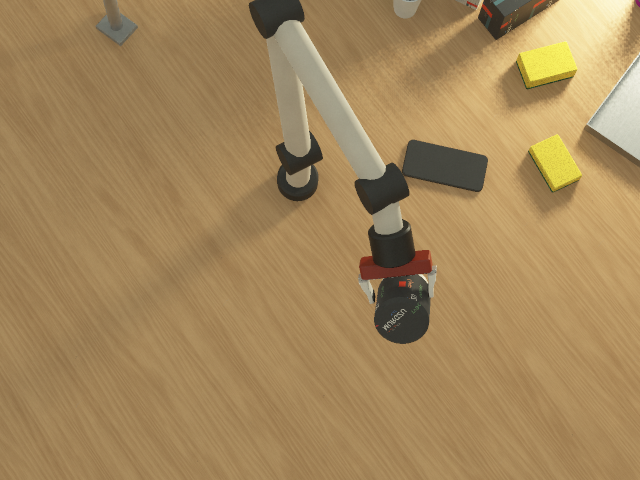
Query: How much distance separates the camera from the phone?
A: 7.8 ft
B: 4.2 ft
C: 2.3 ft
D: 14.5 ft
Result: A: 7.8 ft
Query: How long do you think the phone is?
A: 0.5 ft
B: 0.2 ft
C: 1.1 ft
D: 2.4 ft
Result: A: 0.5 ft
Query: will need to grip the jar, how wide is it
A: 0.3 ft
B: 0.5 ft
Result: A: 0.3 ft
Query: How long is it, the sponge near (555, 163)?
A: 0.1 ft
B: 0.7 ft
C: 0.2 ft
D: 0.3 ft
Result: D: 0.3 ft
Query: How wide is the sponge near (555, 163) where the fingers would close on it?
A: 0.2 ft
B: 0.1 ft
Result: A: 0.2 ft
